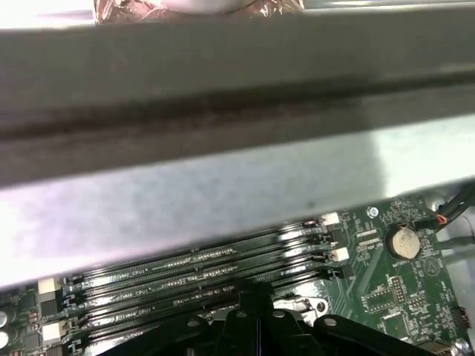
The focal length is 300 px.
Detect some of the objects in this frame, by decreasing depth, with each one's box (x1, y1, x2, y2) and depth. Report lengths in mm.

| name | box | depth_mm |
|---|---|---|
| black cable | [438, 236, 475, 250] | 223 |
| black cable | [437, 183, 475, 218] | 222 |
| black cable | [438, 196, 475, 231] | 218 |
| green circuit board | [326, 199, 468, 344] | 189 |

